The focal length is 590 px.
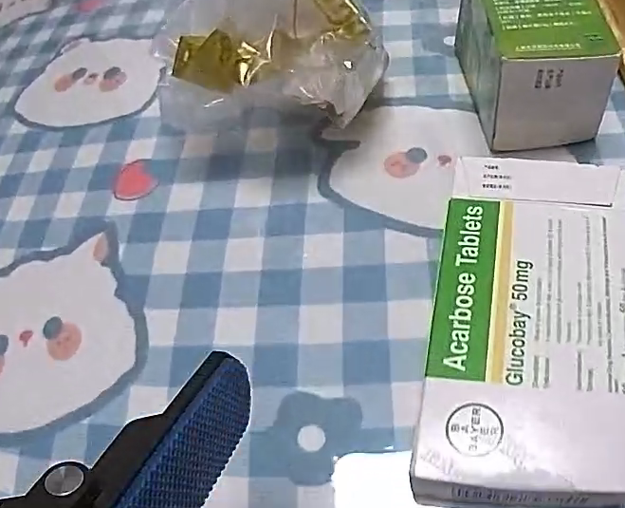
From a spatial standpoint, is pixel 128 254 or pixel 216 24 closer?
pixel 216 24

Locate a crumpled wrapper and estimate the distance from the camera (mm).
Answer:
[268,42], 195 mm

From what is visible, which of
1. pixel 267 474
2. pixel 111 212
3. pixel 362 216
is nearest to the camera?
pixel 267 474

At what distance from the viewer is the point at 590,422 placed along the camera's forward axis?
0.448 ft

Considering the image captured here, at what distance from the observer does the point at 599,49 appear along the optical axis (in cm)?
18.1

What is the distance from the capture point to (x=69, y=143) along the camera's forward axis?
27.4cm

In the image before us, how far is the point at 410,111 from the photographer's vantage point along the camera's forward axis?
0.246m

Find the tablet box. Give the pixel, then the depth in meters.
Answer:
(534, 335), 0.153 meters

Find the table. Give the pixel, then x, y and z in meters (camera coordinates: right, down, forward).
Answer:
[257,259], at (-0.020, 0.002, 0.214)

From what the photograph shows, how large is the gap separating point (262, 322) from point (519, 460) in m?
0.097

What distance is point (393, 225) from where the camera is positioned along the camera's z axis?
0.697ft

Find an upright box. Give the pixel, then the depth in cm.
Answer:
(537,45), 18.7 cm

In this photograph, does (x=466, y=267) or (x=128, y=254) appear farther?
(x=128, y=254)

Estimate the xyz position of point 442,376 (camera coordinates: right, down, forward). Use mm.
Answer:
(34, 33, 153)

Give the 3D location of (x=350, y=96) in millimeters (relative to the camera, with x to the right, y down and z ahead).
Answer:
(13, -60, 218)

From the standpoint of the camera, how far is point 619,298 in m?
0.153

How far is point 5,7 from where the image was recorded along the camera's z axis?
39.6 centimetres

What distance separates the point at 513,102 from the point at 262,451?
15.0 cm

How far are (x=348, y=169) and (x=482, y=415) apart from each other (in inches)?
4.72

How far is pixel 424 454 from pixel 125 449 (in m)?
0.081

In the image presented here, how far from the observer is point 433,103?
24.6cm
